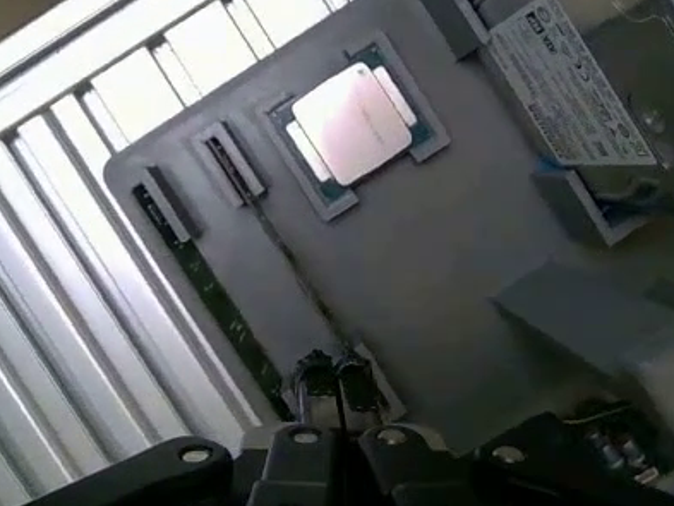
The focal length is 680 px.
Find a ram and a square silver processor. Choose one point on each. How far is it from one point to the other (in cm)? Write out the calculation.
Ram: pixel (218, 292), depth ≈ 29.3 cm
Square silver processor: pixel (350, 117), depth ≈ 28.4 cm
Difference across the image ≈ 9.3 cm
Depth difference = 29.3 - 28.4 = 0.9 cm
Distance = sqrt(difference across the image^2 + depth difference^2) = sqrt(9.3^2 + 0.9^2) = 9.3 cm
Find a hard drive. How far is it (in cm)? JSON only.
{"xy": [643, 91], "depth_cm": 18.6}
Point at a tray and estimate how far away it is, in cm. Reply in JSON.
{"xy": [453, 237], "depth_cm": 29.9}
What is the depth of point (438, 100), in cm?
29.7
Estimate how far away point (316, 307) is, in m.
0.298
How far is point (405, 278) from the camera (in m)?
0.300
